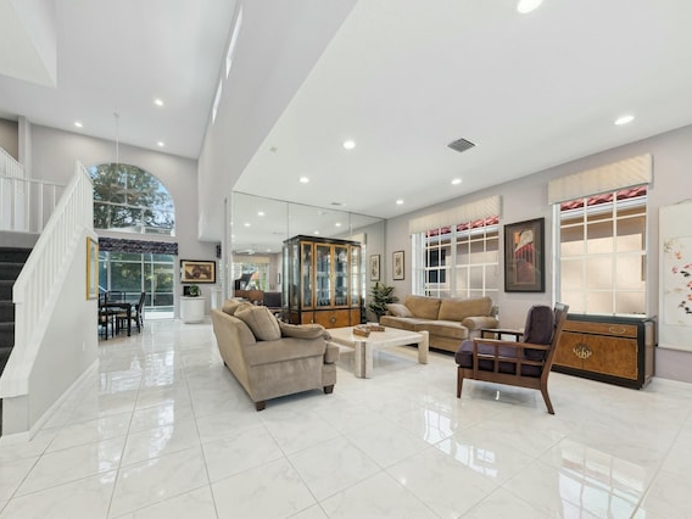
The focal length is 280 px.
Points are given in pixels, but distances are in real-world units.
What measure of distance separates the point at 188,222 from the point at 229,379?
7375 millimetres

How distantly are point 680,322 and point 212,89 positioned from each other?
854 centimetres

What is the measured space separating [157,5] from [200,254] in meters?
6.55

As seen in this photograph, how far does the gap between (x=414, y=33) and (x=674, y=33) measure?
1.74 metres

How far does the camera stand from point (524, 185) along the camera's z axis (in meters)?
4.58

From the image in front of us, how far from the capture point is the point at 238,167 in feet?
14.0

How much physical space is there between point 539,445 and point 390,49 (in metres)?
2.98

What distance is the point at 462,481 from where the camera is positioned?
1.68 metres

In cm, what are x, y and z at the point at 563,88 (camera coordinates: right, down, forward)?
(182, -144, 246)

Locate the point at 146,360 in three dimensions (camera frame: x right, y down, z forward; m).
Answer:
(-3.03, 1.52, 4.19)

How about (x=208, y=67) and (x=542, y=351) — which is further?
(x=208, y=67)

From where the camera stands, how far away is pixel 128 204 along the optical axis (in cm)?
849

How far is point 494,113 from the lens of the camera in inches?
111

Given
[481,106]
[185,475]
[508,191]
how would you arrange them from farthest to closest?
[508,191], [481,106], [185,475]

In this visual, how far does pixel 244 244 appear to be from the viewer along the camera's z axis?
5.39 metres

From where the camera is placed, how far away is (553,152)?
3.78 metres

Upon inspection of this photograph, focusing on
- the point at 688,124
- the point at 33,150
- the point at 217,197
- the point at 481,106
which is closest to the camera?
the point at 481,106

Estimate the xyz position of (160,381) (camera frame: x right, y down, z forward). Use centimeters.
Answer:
(-221, 145, 328)

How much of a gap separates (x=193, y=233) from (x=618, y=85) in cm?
994

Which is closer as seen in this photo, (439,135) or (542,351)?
(542,351)

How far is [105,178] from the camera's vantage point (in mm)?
8294

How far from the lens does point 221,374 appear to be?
357 cm

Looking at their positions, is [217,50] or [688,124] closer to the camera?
[688,124]
